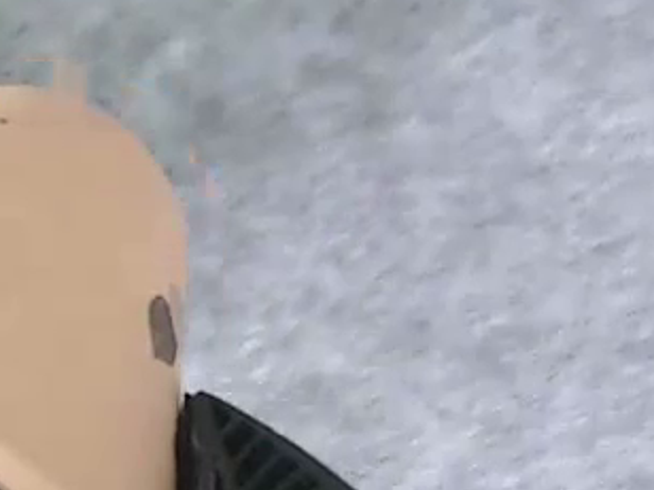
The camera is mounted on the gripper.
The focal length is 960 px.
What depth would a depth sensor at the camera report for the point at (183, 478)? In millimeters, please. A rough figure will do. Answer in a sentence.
The point at (183, 478) sits 121 millimetres from the camera.
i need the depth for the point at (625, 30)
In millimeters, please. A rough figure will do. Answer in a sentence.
Seen from the camera, the point at (625, 30) lies at a depth of 181 millimetres.
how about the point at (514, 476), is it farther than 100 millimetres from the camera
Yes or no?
yes
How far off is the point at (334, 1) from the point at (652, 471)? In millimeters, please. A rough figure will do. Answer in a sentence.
The straight-line distance between the point at (652, 471) and the point at (334, 1) is 130 millimetres.
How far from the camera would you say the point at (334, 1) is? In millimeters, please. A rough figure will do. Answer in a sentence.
Looking through the camera, the point at (334, 1) is about 178 millimetres away.
